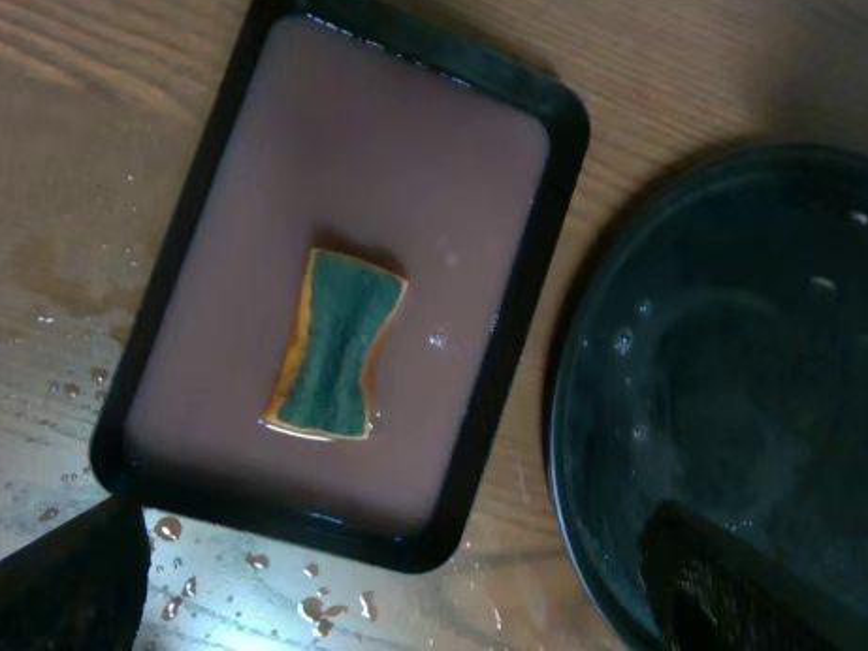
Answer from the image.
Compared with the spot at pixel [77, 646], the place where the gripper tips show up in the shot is higher.
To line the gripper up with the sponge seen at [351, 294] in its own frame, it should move 2.3 centimetres left and 6.1 centimetres down.
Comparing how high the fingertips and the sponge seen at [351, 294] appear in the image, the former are lower.
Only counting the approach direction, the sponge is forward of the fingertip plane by 22.3 centimetres.
